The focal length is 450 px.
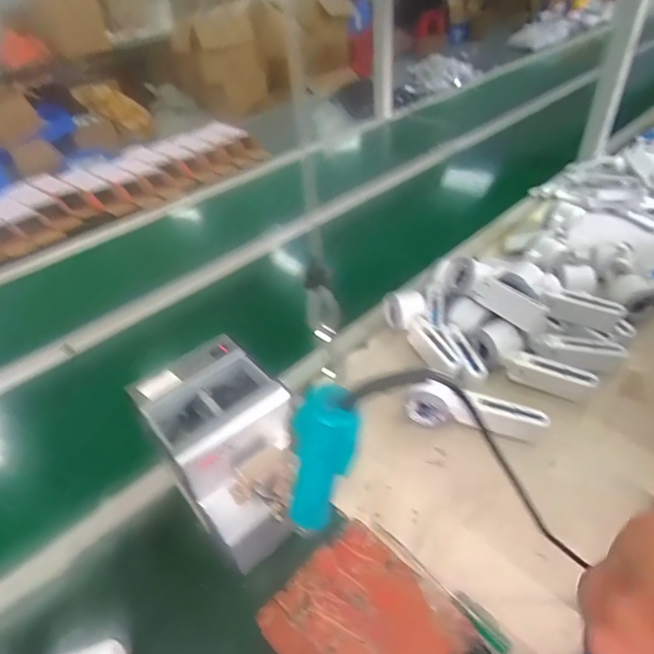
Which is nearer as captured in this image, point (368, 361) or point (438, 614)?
point (438, 614)

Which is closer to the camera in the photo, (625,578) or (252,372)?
(625,578)

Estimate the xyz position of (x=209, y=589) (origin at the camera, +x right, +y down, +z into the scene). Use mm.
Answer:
(-116, 259, 446)

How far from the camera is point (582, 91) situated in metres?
1.762

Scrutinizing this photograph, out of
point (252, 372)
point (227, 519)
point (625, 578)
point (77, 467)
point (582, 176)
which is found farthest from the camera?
point (77, 467)

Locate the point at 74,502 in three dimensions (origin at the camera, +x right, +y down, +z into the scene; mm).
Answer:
(-767, 535, 1373)

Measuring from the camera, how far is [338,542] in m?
0.437

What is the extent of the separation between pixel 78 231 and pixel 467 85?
1.575 m

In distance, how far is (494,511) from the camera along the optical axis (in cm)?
48.6

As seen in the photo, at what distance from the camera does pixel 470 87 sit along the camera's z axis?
1.857 m

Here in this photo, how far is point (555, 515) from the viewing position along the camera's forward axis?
476 mm

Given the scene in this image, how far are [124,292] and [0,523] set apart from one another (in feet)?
2.323

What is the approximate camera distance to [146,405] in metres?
0.449

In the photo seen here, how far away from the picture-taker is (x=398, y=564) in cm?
41.4

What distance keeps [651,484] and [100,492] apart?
146.6 cm

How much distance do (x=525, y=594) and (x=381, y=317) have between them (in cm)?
41.9

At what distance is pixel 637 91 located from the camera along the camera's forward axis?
1.945 meters

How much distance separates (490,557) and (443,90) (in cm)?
177.7

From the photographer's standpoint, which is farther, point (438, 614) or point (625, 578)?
point (438, 614)

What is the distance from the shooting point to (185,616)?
42.7 centimetres

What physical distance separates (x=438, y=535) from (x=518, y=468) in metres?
0.126

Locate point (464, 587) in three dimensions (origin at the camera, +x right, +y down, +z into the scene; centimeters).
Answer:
(13.1, 24.9, 43.0)

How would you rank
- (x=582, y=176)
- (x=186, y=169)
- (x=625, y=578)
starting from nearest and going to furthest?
(x=625, y=578) < (x=582, y=176) < (x=186, y=169)
